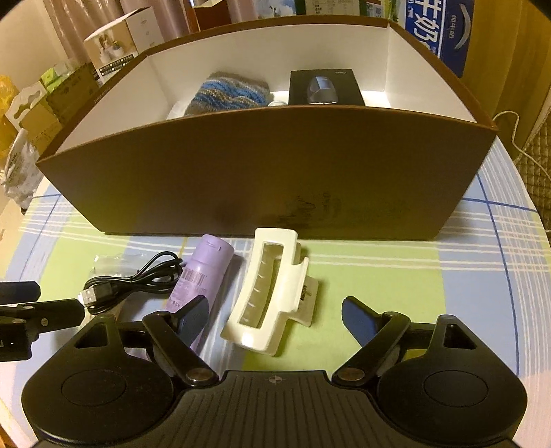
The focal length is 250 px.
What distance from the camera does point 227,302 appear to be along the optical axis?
0.617ft

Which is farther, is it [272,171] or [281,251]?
[281,251]

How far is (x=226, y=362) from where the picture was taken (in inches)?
6.45

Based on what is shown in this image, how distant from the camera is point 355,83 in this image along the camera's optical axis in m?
0.24

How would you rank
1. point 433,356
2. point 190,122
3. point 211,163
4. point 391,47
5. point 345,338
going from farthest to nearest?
point 391,47 → point 345,338 → point 211,163 → point 190,122 → point 433,356

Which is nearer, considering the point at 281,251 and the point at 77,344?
the point at 77,344

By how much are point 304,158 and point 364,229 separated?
0.267 feet

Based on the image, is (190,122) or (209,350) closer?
(190,122)

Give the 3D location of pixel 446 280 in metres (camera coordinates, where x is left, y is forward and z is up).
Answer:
(-0.135, 0.169, -0.033)

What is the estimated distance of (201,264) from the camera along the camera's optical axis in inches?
7.01

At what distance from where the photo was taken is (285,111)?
0.11 metres

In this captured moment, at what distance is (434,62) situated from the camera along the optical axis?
0.460ft

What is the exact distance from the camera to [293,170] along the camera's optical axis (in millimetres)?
140

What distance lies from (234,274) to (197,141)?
10.8 centimetres

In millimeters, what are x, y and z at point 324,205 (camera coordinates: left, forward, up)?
(-32, 165, 22)

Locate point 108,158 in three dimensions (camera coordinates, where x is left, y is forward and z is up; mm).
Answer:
(111, 140, 53)

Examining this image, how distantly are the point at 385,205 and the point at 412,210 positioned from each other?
2.1 centimetres

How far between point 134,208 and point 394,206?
0.20 m

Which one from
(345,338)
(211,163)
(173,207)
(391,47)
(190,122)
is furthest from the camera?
(391,47)

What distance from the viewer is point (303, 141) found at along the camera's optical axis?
0.398 feet

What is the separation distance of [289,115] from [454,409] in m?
0.12

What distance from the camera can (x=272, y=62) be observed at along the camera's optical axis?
0.28m

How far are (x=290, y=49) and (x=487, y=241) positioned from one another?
1.024ft
